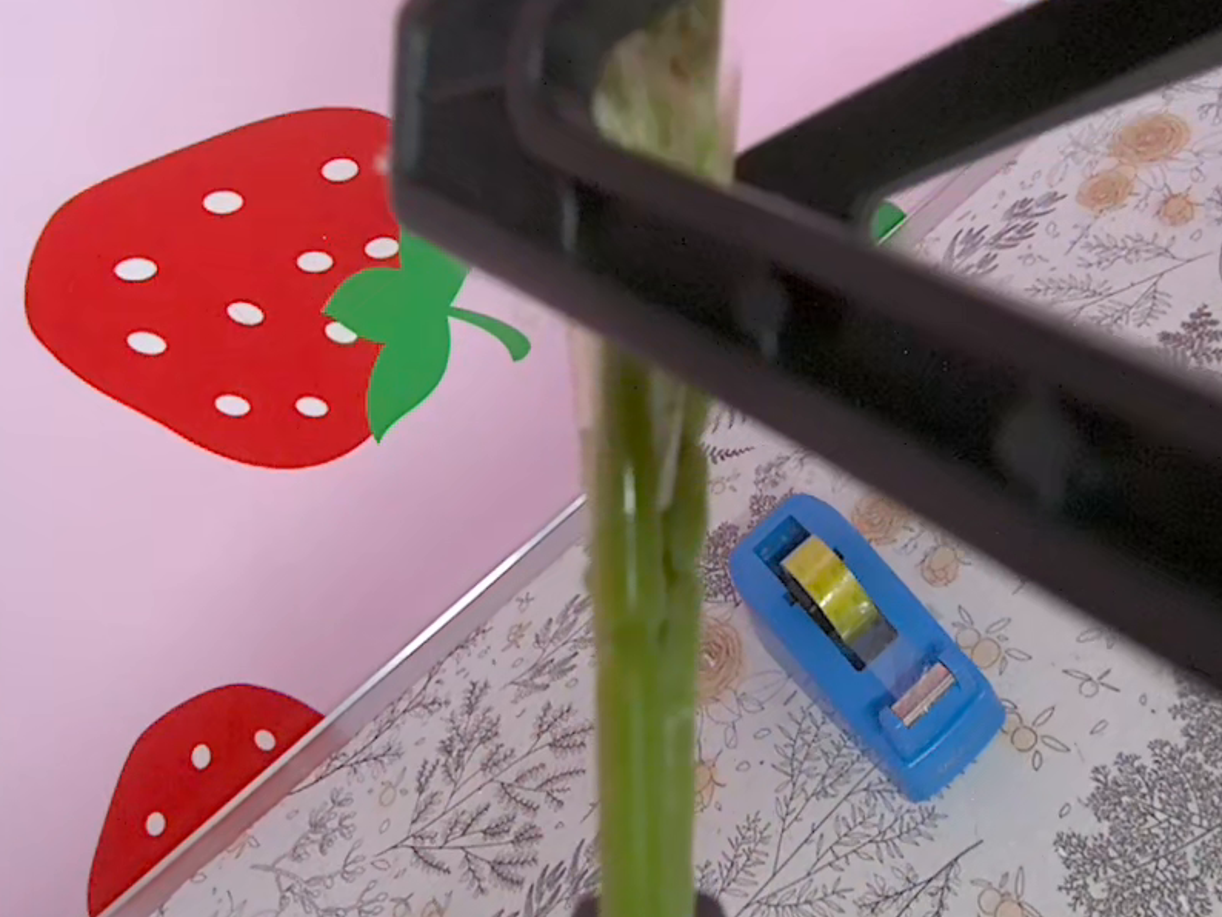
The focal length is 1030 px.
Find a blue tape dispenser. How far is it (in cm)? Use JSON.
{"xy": [864, 646], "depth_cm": 39.9}
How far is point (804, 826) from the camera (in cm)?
41.2
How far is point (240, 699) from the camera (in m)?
0.50
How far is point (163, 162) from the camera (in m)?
0.39
